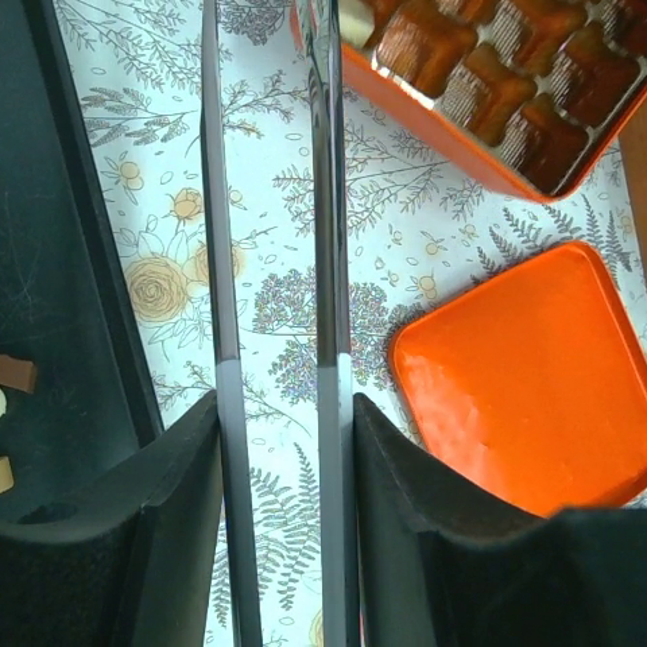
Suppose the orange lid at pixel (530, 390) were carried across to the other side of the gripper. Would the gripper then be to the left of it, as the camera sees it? no
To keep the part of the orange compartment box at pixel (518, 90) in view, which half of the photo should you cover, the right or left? left
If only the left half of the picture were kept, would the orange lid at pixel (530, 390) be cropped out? yes
